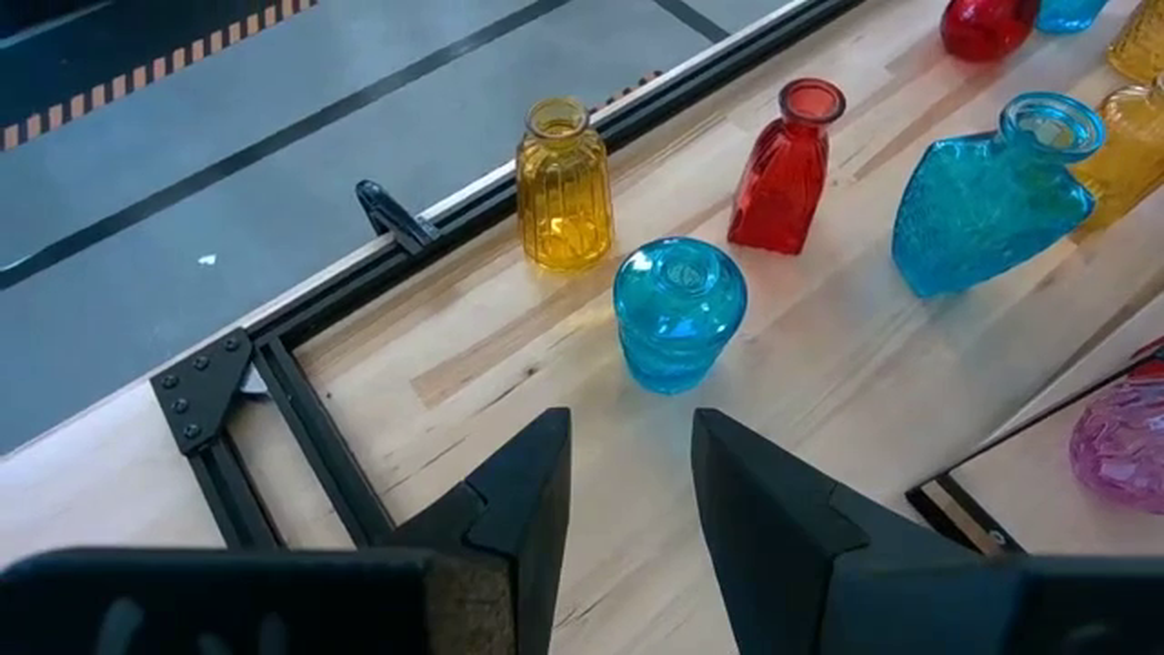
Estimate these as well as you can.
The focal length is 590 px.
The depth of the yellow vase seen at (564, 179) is 0.344 metres.
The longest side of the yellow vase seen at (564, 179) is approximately 0.111 metres.
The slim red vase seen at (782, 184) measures 0.047 metres across.
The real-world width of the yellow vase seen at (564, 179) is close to 0.055 metres.
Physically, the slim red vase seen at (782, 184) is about 0.111 metres in length.
